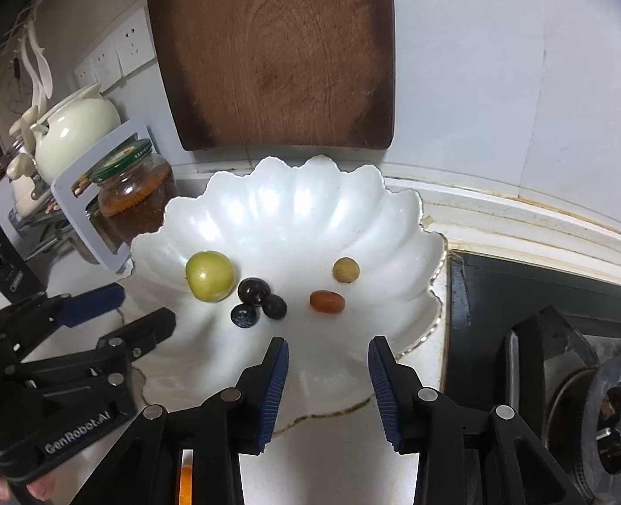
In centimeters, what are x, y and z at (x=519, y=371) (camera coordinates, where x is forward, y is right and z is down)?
(13.7, 15.1, 8.4)

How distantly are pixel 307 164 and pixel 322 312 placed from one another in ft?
0.558

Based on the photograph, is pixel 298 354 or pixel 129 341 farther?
pixel 298 354

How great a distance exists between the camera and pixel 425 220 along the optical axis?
29.0 cm

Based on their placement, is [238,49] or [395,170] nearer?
[238,49]

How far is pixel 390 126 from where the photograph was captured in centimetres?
21.9

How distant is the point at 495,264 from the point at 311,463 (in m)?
0.254

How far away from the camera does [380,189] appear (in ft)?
0.841

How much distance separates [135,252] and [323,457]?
9.79 inches

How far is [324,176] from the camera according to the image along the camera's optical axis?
294mm

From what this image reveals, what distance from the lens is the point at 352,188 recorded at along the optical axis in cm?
28.0

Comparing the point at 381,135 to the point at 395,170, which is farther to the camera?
the point at 395,170

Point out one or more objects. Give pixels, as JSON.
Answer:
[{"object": "cream teapot", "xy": [73, 129]}, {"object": "gas burner", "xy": [617, 420]}]

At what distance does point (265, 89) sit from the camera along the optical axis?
0.232 meters

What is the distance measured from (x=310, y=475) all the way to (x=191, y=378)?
4.50 inches

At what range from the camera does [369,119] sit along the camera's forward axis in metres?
0.221

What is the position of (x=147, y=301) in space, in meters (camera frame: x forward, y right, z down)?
(0.217, -0.154, 0.043)

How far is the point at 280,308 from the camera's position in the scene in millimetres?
218
